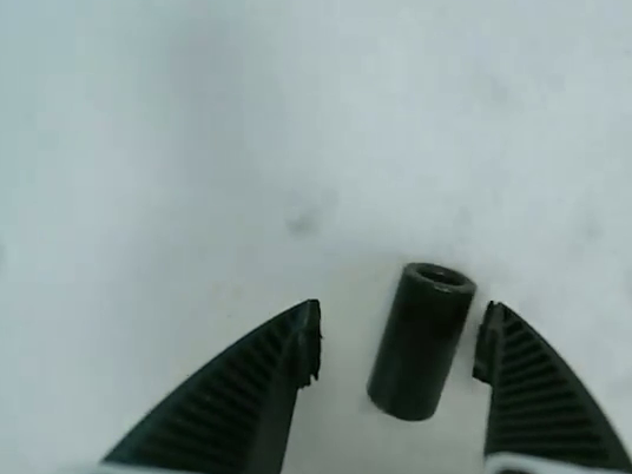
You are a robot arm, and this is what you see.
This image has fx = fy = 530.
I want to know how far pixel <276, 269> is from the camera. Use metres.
Roughly 0.167 m
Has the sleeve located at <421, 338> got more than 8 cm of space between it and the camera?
Yes
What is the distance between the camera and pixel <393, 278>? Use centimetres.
Roughly 15.0 cm
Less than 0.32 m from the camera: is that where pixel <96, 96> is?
Yes
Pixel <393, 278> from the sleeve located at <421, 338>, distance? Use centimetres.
Roughly 2.1 cm
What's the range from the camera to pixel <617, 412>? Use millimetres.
Roughly 125 mm
